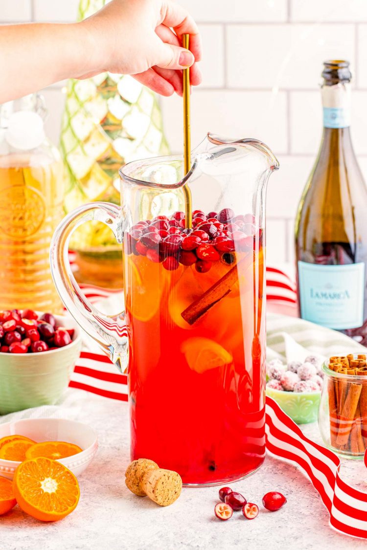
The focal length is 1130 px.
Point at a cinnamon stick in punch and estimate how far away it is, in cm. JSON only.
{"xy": [215, 293], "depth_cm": 92.4}
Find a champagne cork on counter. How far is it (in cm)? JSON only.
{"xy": [153, 482], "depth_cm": 90.7}
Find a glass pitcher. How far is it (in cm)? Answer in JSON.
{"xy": [186, 307], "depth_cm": 92.6}
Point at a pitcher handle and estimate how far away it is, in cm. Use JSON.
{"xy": [73, 291], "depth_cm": 100.2}
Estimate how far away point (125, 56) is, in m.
0.976
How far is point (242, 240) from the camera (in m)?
0.928
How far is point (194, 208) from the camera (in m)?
0.951
